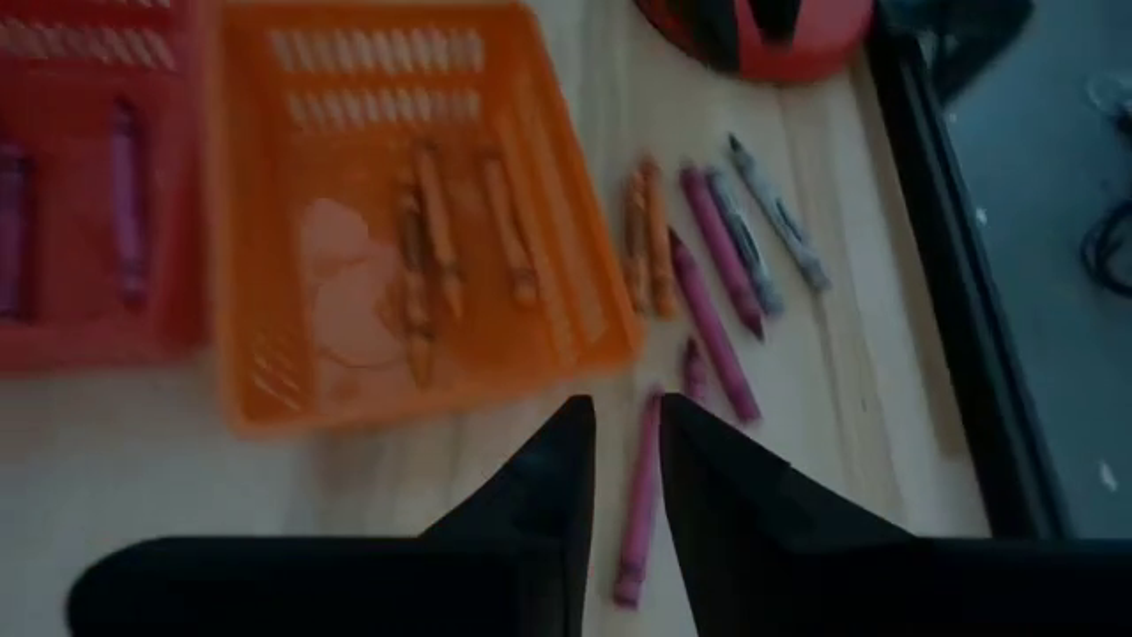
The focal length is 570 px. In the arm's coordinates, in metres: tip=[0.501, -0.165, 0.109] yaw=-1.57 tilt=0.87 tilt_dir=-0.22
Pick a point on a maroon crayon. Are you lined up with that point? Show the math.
Maroon crayon: pixel (639, 505)
Where the gripper would land, going straight down: (530, 510)
Error right in the picture ≈ 0.038 m
Error up in the picture ≈ 0.002 m
Picture right, in the arm's axes = (cos(yaw), sin(yaw)) = (cos(-1.57), sin(-1.57)) = (0.001, -1.000)
Picture up, in the arm's axes = (-sin(yaw), cos(yaw)) = (1.000, 0.001)
Move = error right × picture right + error up × picture up = 0.038 × (0.001, -1.000) + 0.002 × (1.000, 0.001) = (0.002, -0.038) m
New position = tip + move = (0.501, -0.165) + (0.002, -0.038) = (0.503, -0.203) m
Length of the move = √(0.002² + (-0.038)²) = 0.038 m
Lined up (within 0.02 m)? 0.038 ≥ 0.02, so no
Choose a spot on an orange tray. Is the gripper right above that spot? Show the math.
Orange tray: pixel (529, 266)
Where the gripper would land, going straight down: (530, 510)
Error right in the picture ≈ -0.006 m
Error up in the picture ≈ 0.090 m
Picture right, in the arm's axes = (cos(yaw), sin(yaw)) = (cos(-1.57), sin(-1.57)) = (0.001, -1.000)
Picture up, in the arm's axes = (-sin(yaw), cos(yaw)) = (1.000, 0.001)
Move = error right × picture right + error up × picture up = -0.006 × (0.001, -1.000) + 0.090 × (1.000, 0.001) = (0.090, 0.006) m
New position = tip + move = (0.501, -0.165) + (0.090, 0.006) = (0.591, -0.159) m
Length of the move = √(0.090² + 0.006²) = 0.090 m
Lined up (within 0.02 m)? 0.090 ≥ 0.02, so no
